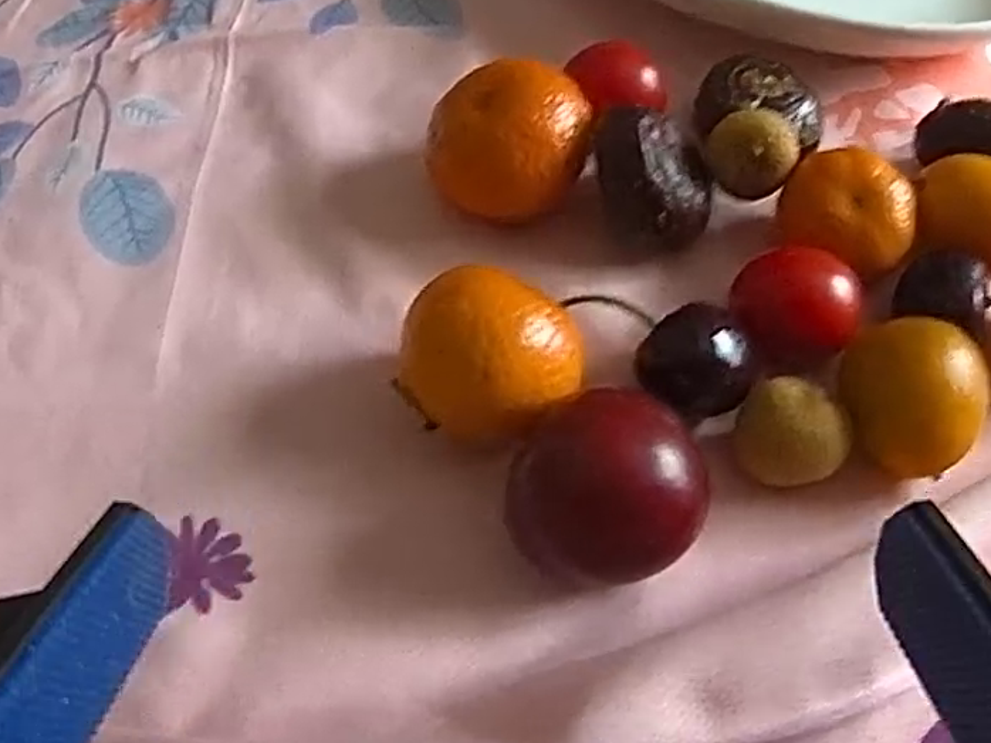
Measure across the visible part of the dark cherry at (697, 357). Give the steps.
Real size ≈ 2.6 cm
Edge pixels: (654, 327), (747, 392)
Size in the image = √((747 − 654)² + (392 − 327)²) = 113 px
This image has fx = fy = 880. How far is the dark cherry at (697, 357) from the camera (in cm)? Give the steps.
Distance = focal length × real size / size in the image = 880 × 2.6 / 113 = 20.2 cm
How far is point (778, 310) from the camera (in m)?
0.200
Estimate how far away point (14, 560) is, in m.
0.169
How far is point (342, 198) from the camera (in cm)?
24.4
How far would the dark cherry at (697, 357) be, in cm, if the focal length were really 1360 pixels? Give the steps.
Distance = focal length × real size / size in the image = 1360 × 2.6 / 113 = 31.3 cm
